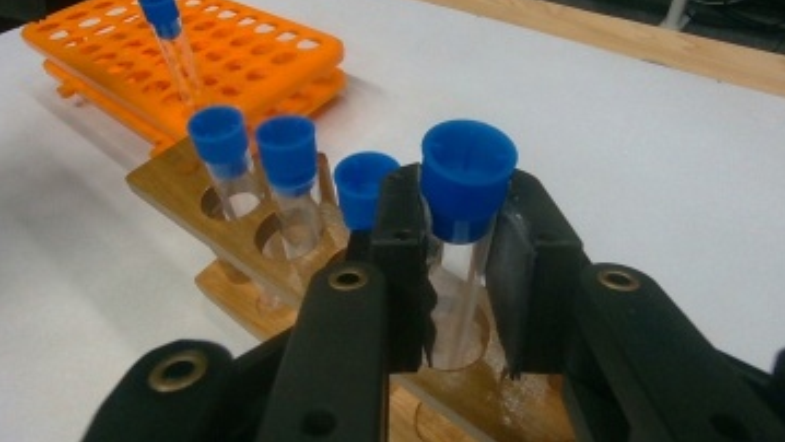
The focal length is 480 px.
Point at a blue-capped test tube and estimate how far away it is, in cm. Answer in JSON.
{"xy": [285, 134], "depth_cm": 13.2}
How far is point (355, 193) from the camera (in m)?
0.093
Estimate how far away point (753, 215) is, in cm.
25.3
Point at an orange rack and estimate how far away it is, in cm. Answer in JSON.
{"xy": [267, 60], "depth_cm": 30.9}
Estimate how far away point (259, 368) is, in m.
0.065
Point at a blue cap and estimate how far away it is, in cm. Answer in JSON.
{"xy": [469, 152], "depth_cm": 7.6}
